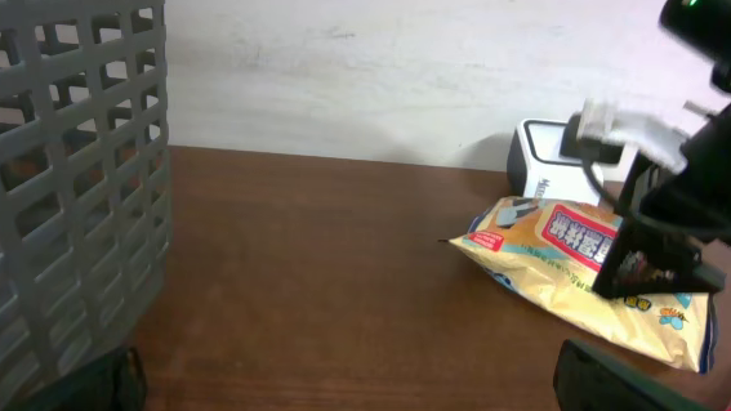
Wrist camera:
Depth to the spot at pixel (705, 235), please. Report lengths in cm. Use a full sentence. In this image, the depth of the spot at pixel (705, 235) is roughly 26 cm.
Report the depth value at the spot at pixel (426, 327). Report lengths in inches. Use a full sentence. From where the picture was taken, the spot at pixel (426, 327) is about 14 in away.
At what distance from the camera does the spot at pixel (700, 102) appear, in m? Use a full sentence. Seen from the camera, the spot at pixel (700, 102) lies at a depth of 0.59 m.
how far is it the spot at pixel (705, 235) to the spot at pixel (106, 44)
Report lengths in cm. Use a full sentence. The spot at pixel (106, 44) lies at a distance from the spot at pixel (705, 235) of about 37 cm.
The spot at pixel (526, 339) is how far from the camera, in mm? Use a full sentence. The spot at pixel (526, 339) sits 340 mm from the camera.
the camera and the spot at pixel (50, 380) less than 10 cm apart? no
